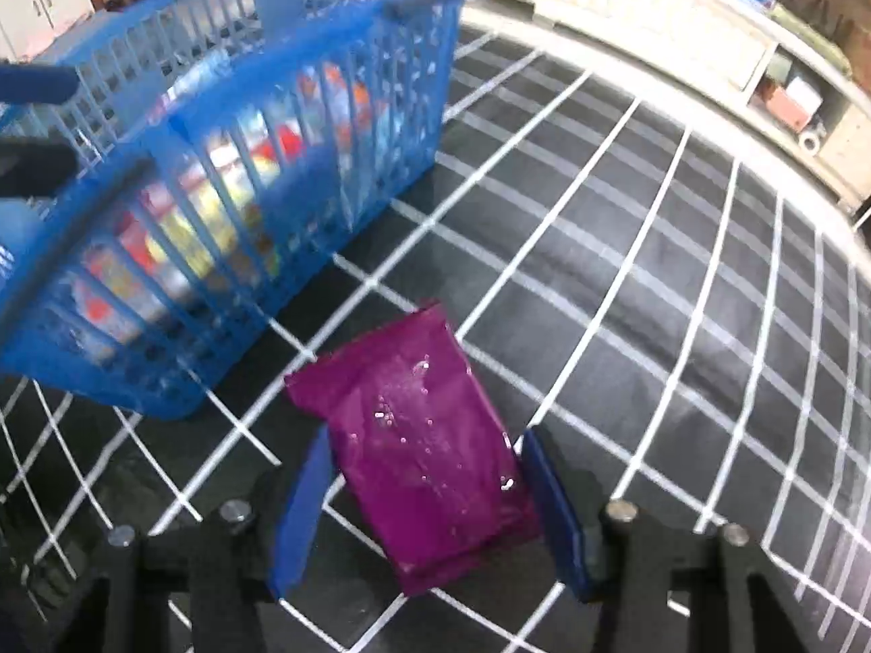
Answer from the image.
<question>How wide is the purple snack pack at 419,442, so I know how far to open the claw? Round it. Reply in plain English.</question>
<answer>Probably around 5 cm.</answer>
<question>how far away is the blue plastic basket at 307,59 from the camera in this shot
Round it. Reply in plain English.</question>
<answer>About 9 cm from the camera.</answer>
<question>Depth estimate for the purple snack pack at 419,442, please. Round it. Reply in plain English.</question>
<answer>It's roughly 12 cm from the lens.</answer>
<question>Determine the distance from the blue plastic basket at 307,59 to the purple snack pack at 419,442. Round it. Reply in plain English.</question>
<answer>Looks like 11 cm.</answer>
